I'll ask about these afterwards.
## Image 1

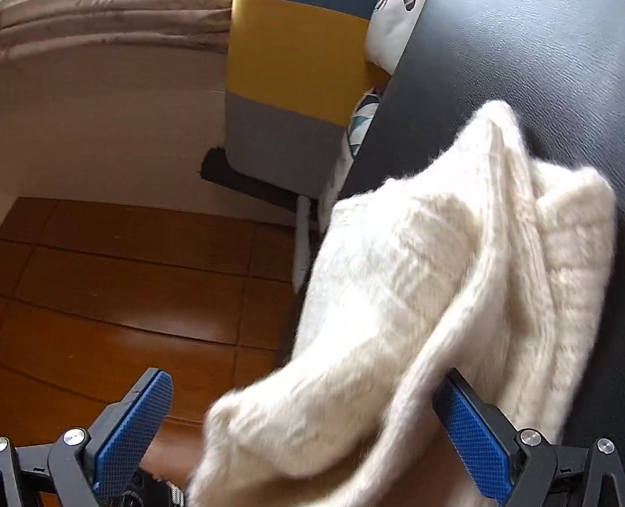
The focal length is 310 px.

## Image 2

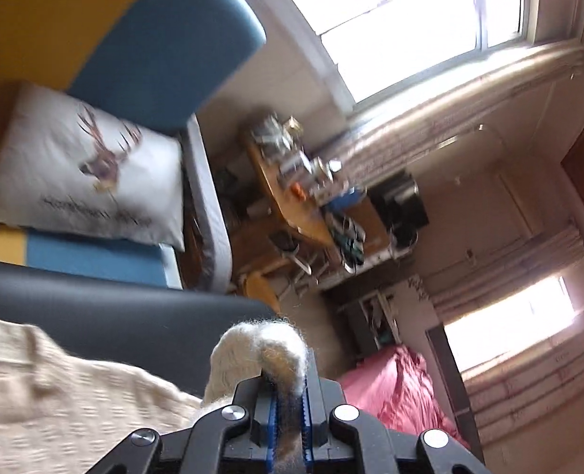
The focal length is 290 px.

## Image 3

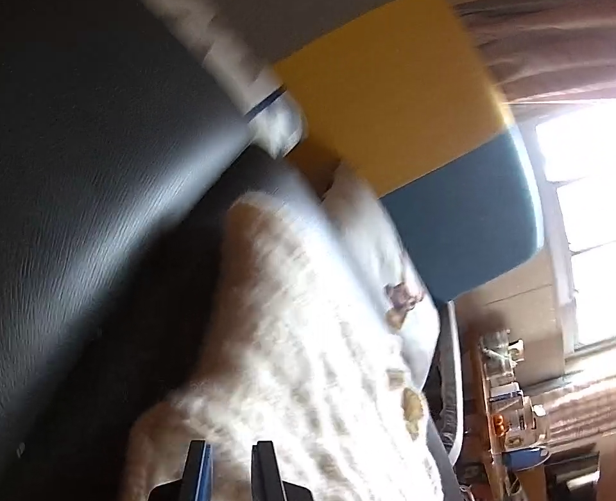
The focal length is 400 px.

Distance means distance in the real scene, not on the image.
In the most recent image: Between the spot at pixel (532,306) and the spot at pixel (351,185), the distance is 1027 millimetres.
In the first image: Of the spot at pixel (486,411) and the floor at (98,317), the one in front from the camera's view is the spot at pixel (486,411).
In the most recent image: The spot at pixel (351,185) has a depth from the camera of 837 millimetres.
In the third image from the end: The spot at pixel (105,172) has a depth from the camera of 1468 millimetres.
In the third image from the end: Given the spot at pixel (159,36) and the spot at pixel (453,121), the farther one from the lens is the spot at pixel (159,36).
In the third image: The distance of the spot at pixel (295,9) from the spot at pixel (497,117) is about 492 millimetres.
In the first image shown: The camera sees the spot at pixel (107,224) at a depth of 1573 millimetres.
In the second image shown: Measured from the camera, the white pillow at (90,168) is 476 millimetres away.
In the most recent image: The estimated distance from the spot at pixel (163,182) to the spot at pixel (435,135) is 747 millimetres.
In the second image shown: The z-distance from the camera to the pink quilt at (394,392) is 1461 millimetres.
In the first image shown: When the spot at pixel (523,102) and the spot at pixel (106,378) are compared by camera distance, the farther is the spot at pixel (106,378).
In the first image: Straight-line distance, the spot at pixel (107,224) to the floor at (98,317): 607 millimetres.
